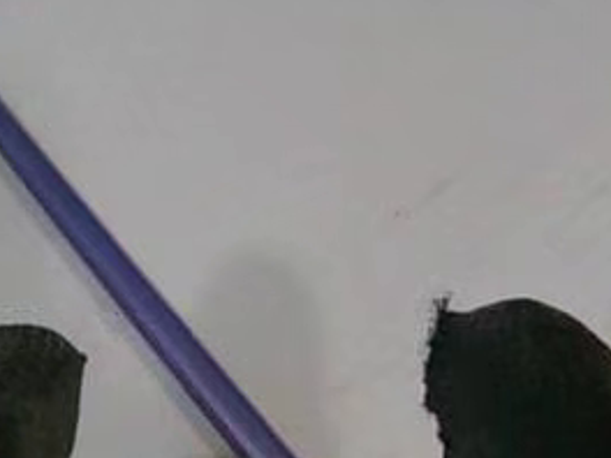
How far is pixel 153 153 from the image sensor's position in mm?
195

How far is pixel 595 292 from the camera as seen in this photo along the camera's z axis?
18.4 centimetres

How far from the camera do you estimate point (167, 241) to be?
0.18m

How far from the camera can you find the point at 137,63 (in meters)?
0.21

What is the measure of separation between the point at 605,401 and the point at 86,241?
116 mm

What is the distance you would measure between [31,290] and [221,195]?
4.4 cm

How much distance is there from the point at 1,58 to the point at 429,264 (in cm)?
10.7

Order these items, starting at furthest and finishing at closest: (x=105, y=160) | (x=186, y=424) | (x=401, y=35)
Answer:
1. (x=401, y=35)
2. (x=105, y=160)
3. (x=186, y=424)

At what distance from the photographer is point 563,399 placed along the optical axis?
0.08 m

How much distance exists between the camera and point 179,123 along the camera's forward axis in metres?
0.20

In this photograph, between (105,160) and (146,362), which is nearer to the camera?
(146,362)

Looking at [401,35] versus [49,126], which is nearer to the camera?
[49,126]

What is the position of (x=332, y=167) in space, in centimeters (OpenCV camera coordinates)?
(0.5, -1.3, 19.9)

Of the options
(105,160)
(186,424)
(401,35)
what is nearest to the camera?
(186,424)

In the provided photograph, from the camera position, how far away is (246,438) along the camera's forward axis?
0.15m

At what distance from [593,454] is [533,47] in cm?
17.5

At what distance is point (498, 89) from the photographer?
224mm

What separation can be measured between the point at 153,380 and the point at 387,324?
44mm

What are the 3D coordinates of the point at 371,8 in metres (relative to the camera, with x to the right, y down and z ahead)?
(0.016, -0.056, 0.241)

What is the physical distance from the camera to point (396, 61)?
0.743 feet

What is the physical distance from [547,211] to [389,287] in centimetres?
4.1

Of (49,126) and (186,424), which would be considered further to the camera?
(49,126)

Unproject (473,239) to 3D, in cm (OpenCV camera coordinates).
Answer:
(3.2, 0.2, 19.0)
